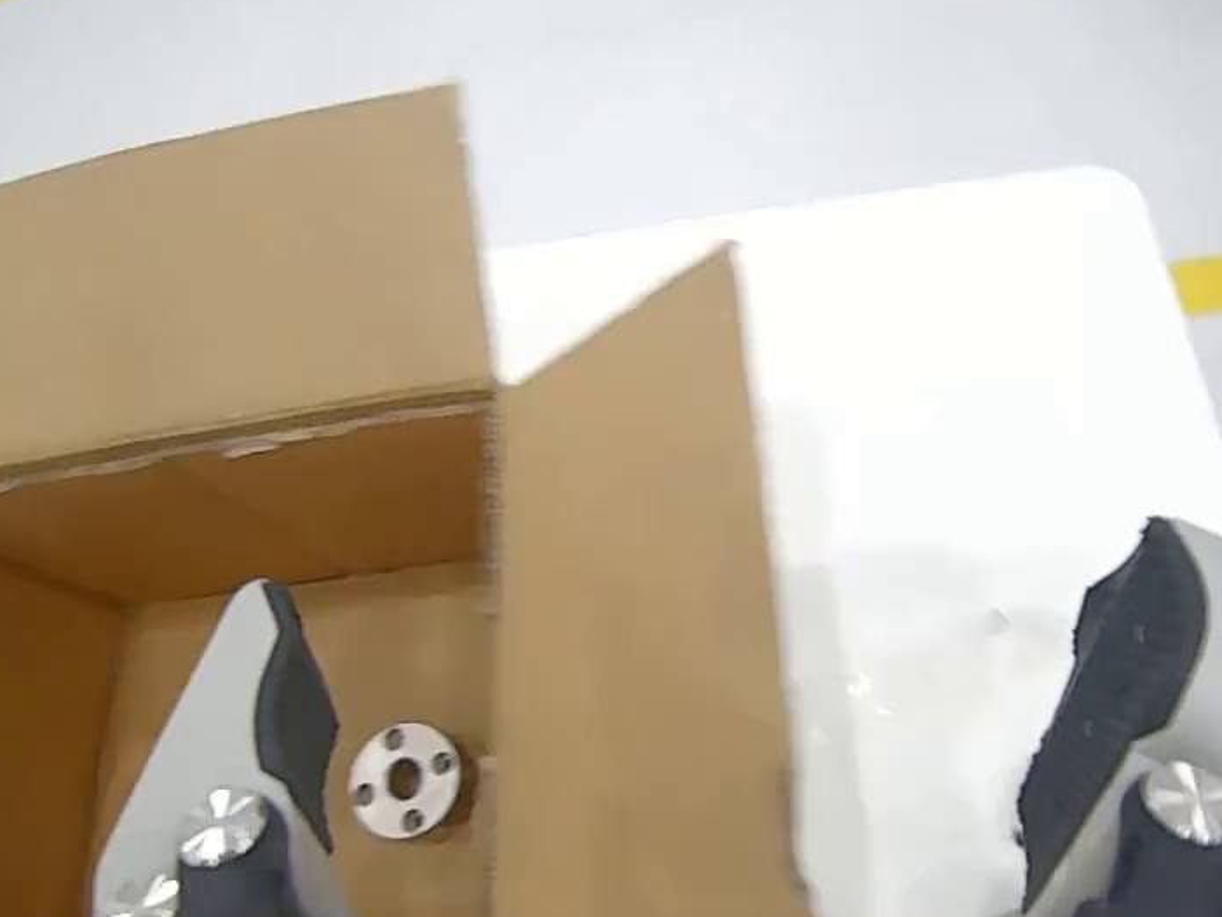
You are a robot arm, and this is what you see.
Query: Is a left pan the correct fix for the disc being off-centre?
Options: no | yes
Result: yes
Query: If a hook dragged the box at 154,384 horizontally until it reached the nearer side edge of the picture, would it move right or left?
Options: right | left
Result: left
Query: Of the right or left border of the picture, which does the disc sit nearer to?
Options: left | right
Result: left
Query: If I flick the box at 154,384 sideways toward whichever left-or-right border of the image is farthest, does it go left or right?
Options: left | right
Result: right
